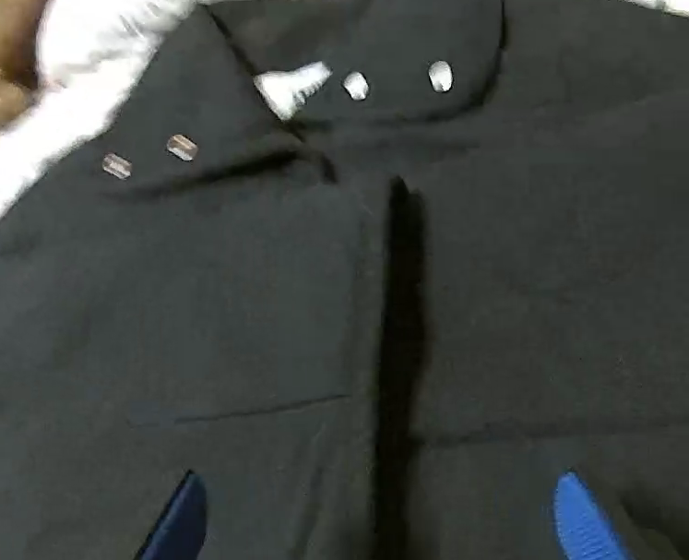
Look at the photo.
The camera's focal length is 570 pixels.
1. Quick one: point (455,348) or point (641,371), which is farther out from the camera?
point (455,348)
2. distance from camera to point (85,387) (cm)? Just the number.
22.5
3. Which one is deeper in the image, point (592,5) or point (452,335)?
point (592,5)
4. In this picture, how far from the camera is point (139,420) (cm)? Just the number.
20.5
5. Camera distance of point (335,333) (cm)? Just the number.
18.7
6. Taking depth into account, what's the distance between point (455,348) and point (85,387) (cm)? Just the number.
15.6
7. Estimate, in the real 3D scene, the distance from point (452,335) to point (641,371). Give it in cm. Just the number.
6.4
